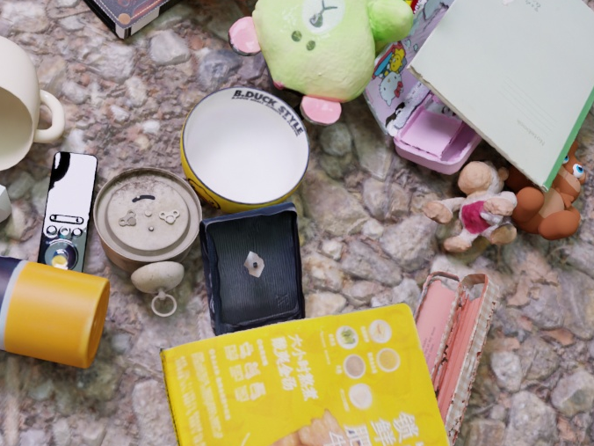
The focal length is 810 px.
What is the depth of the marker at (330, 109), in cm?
80.7
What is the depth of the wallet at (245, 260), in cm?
71.4
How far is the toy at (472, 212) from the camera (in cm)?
78.5
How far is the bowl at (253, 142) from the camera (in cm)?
74.7
